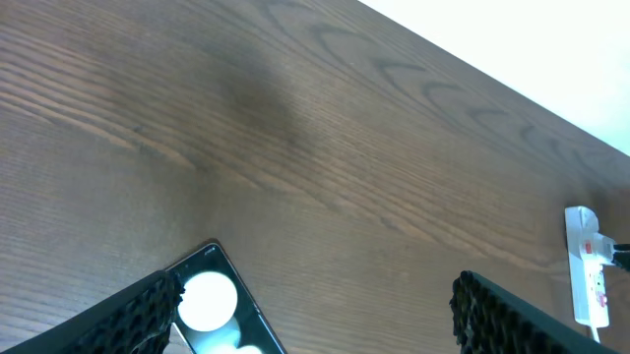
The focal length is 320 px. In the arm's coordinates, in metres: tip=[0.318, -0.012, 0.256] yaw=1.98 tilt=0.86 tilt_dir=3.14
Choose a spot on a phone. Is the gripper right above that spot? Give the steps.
Phone: at (246, 335)
Where the gripper would land: (207, 280)
Offset right in the picture ≈ 0.045 m
Offset up in the picture ≈ -0.052 m
Picture right, in the arm's axes = (cos(yaw), sin(yaw)) = (cos(1.98), sin(1.98)) = (-0.398, 0.917)
Picture up, in the arm's axes = (-sin(yaw), cos(yaw)) = (-0.917, -0.398)
Move = offset right · picture right + offset up · picture up = 0.045 · (-0.398, 0.917) + (-0.052) · (-0.917, -0.398) = (0.030, 0.062) m
Target = tip + move = (0.318, -0.012) + (0.030, 0.062) = (0.348, 0.050) m
Distance to move = √(0.030² + 0.062²) = 0.069 m
Lined up (within 0.02 m)? 0.069 ≥ 0.02, so no
